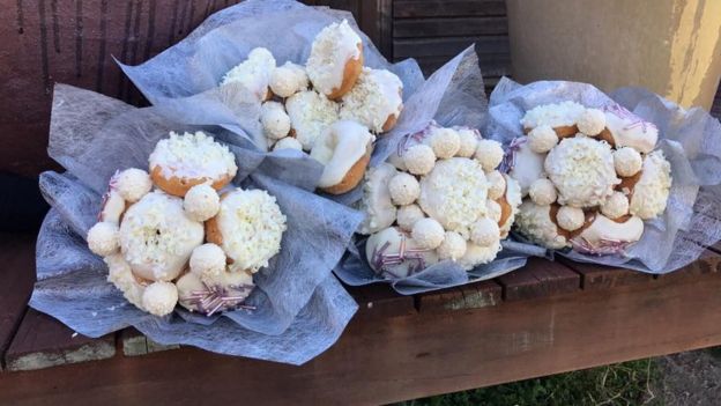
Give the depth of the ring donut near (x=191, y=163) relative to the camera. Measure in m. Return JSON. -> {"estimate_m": 0.907}
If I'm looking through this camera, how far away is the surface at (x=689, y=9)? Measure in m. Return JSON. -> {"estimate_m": 1.239}
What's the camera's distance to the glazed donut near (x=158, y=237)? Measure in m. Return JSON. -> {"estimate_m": 0.880}
